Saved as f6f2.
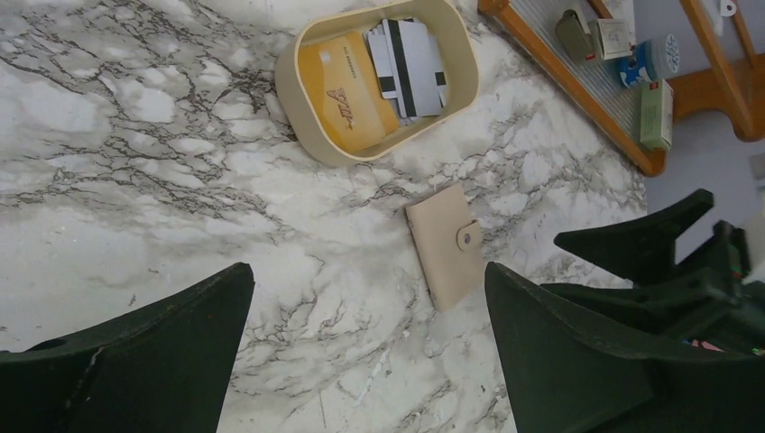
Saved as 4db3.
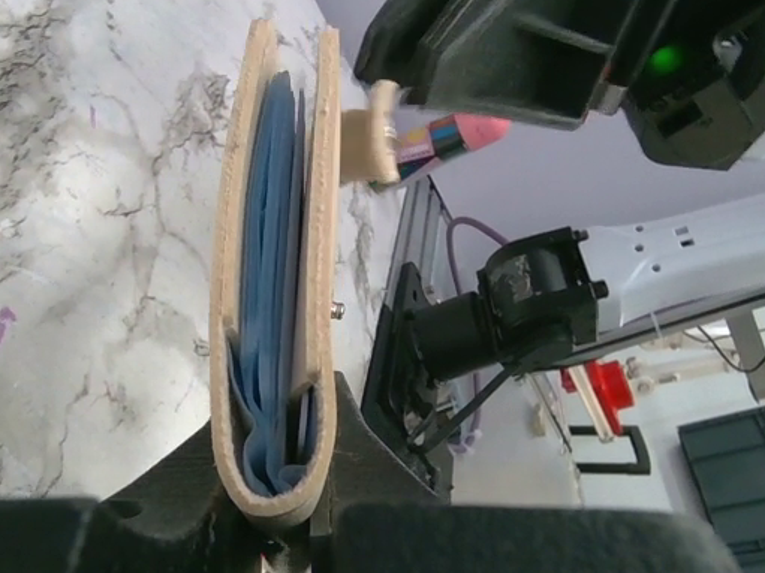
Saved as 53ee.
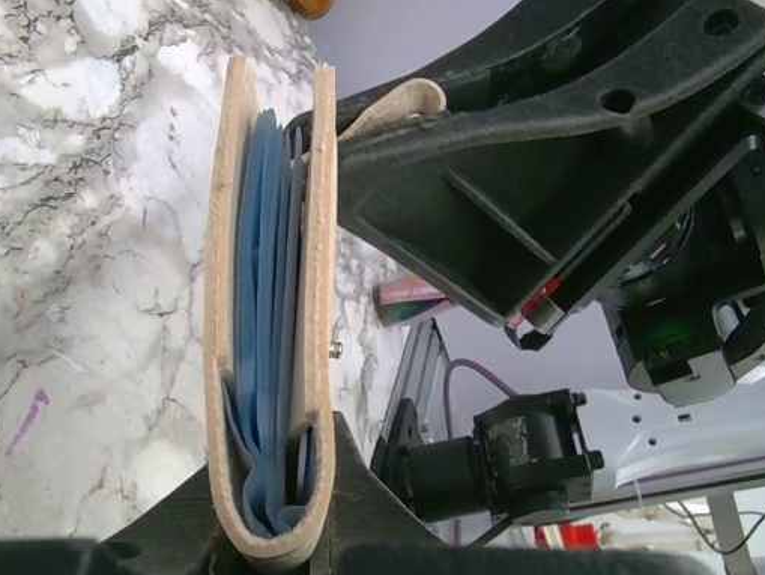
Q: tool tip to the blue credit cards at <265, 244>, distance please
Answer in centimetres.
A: Around 6.6cm to the blue credit cards at <265, 244>.
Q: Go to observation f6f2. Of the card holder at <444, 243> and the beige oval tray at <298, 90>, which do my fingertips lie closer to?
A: Nearer: the beige oval tray
